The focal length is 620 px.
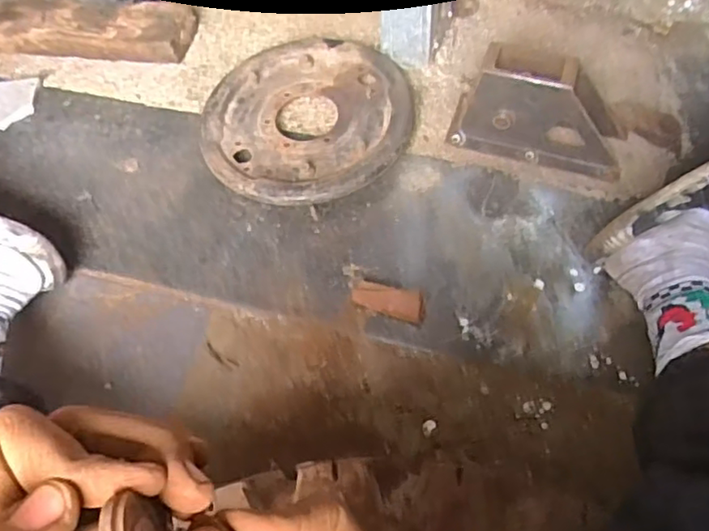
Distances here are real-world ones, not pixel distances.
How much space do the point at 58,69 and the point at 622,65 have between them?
33.24 inches

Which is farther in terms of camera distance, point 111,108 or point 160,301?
point 111,108

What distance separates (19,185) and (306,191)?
0.400m

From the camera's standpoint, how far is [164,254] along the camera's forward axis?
81.9cm

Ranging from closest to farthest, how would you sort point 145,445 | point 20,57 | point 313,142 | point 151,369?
point 145,445 < point 151,369 < point 313,142 < point 20,57

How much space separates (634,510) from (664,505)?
0.022 m

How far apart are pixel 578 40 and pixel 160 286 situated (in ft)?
2.224

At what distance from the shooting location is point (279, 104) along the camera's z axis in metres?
0.890

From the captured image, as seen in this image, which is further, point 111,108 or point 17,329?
point 111,108

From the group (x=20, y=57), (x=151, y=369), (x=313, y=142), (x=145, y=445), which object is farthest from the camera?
(x=20, y=57)

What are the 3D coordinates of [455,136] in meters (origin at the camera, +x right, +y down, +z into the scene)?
(0.141, -0.179, 0.856)

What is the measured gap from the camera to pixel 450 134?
85.6cm

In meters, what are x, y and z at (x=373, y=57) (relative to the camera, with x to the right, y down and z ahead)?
(0.028, -0.298, 0.890)

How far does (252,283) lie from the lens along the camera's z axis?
787mm

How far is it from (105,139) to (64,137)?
59 mm

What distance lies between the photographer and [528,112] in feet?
2.507

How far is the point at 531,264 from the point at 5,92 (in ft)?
2.592

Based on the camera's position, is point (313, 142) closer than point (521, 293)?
No

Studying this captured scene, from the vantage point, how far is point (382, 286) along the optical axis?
0.766m

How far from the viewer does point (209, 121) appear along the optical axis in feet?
2.876

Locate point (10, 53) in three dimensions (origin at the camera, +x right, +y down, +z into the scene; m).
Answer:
(-0.521, -0.323, 0.982)

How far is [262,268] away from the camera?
0.791 meters

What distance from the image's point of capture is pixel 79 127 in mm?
921
